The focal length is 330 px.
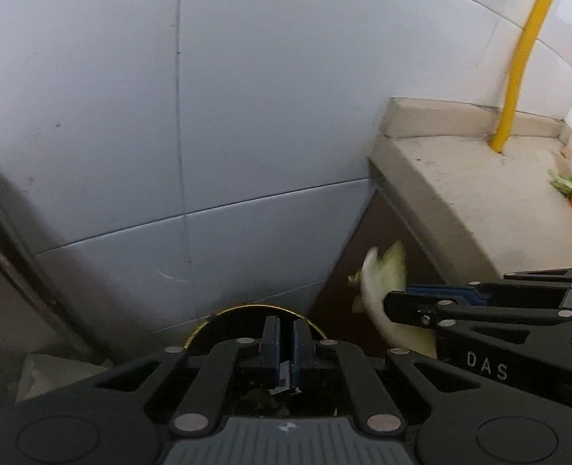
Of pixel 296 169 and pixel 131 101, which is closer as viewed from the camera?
pixel 131 101

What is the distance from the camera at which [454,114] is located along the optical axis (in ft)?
1.122

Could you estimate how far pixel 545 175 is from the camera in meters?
0.378

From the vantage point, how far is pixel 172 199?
0.304m

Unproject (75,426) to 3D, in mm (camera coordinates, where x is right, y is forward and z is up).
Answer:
(-43, 48, -39)

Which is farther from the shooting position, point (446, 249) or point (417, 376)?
point (446, 249)

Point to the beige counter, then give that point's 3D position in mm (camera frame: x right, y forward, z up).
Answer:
[460, 190], at (173, 292, 43)

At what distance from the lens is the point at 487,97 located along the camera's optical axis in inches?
14.16

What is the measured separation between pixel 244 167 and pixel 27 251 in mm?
236

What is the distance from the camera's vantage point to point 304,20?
216mm

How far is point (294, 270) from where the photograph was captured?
1.640ft

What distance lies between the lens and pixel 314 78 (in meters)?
0.262

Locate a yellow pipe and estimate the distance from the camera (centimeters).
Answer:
(516,75), 30.9 centimeters

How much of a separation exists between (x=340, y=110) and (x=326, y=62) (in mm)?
58

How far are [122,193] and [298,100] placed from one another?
178 mm

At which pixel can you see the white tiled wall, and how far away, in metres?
(240, 119), 0.268 metres

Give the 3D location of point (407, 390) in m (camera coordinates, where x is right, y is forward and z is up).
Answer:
(0.031, 0.073, -0.040)

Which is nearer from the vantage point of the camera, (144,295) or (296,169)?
(296,169)

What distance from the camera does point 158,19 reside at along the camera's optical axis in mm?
174

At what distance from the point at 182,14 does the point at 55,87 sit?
0.336 ft
